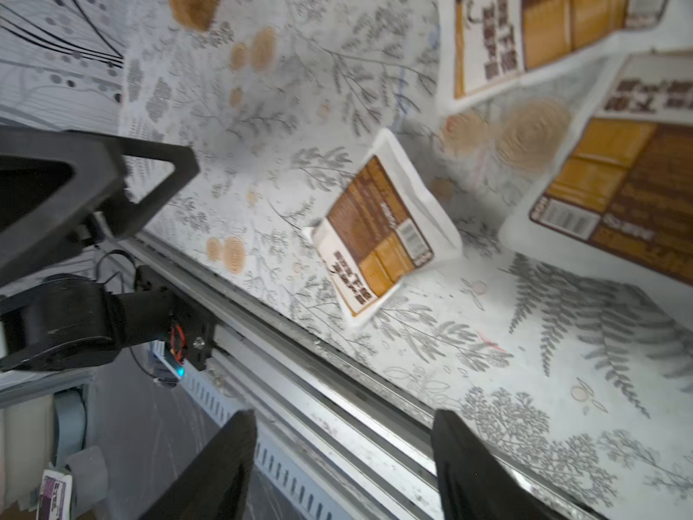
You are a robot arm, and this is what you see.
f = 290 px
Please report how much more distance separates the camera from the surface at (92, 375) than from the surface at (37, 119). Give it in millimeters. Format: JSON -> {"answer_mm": 136}
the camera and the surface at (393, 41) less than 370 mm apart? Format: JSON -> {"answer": true}
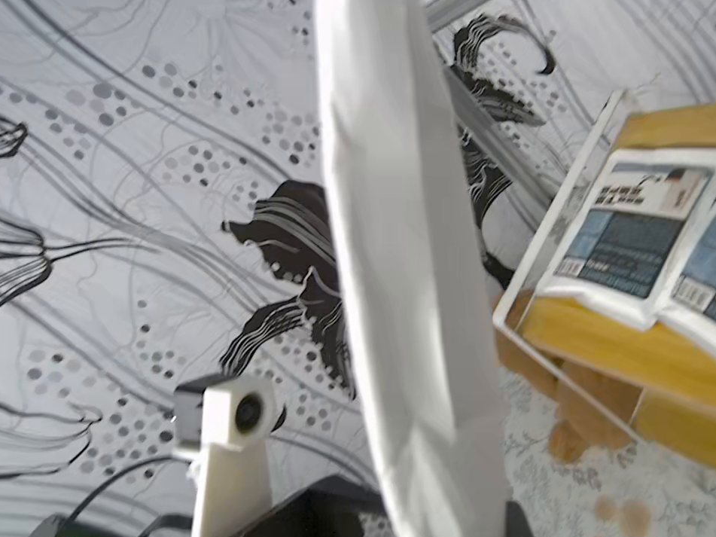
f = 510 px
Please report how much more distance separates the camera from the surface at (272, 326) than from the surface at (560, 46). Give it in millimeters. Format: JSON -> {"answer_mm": 127}
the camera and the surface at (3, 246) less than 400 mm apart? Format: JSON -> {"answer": false}
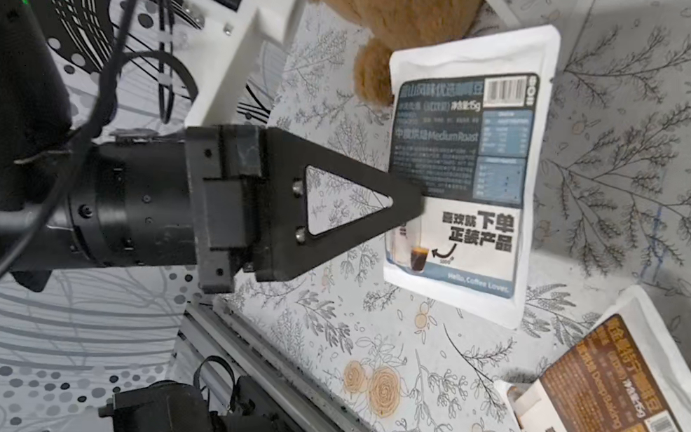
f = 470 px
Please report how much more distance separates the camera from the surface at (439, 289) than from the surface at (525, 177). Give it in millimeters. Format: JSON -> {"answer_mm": 39}
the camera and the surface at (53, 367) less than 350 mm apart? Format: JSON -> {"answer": false}
